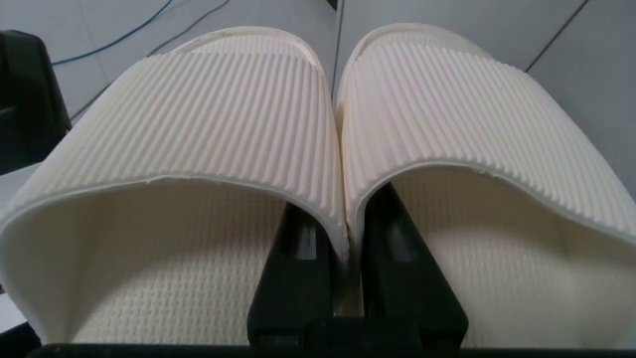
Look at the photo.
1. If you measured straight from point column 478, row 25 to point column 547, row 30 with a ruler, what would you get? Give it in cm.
9.2 cm
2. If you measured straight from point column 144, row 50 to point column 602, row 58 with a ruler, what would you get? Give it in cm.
97.7 cm
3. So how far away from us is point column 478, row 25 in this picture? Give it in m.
0.451 m
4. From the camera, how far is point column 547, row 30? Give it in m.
0.382 m
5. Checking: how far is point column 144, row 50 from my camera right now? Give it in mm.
890 mm
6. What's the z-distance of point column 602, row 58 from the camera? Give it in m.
0.344 m
